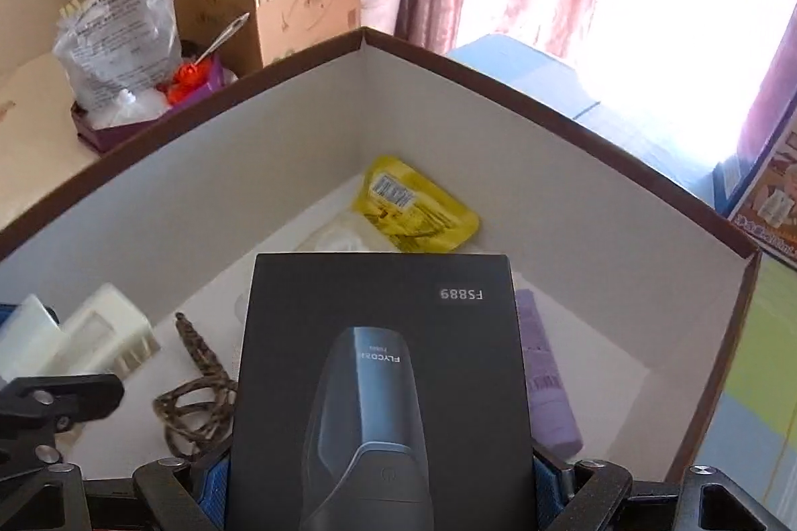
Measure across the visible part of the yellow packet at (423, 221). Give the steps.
Physical size ≈ 7.3 cm
Opposite edges: (364, 178), (458, 246)
Apparent size = √((458 - 364)² + (246 - 178)²) = 116 px
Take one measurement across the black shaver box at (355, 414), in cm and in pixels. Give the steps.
Physical size ≈ 6.2 cm
Opposite edges: (235, 416), (527, 412)
Apparent size = √((527 - 235)² + (416 - 412)²) = 292 px
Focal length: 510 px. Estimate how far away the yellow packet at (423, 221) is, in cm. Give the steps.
Depth = focal length · physical size / apparent size = 510 · 7.3 / 116 = 32.1 cm
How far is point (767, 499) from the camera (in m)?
0.22
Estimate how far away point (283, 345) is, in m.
0.11
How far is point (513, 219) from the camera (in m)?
0.28
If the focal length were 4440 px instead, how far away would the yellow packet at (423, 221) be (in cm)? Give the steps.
Depth = focal length · physical size / apparent size = 4440 · 7.3 / 116 = 279.4 cm
